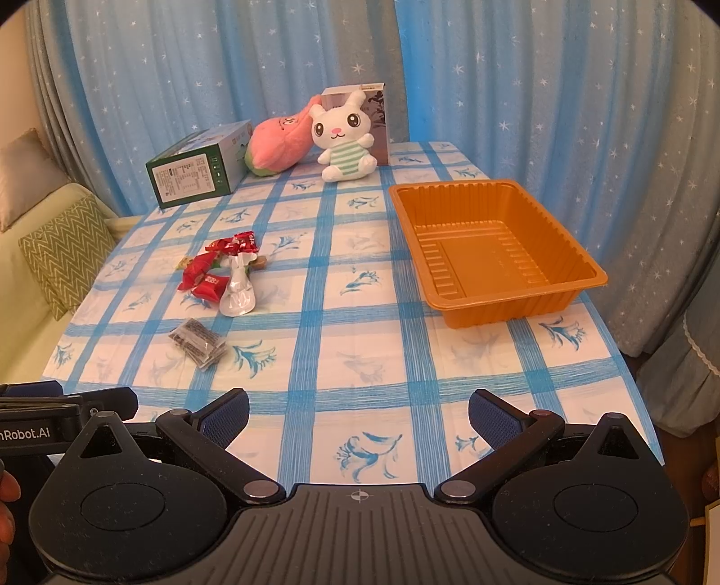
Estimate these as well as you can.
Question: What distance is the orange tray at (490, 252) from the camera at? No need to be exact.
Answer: 46 centimetres

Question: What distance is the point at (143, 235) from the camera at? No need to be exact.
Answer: 63 centimetres

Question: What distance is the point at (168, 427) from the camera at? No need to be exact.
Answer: 8 centimetres

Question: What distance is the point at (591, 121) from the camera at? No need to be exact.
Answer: 68 centimetres

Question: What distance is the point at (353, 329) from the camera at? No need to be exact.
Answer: 39 centimetres

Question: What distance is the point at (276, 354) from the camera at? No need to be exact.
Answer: 37 centimetres

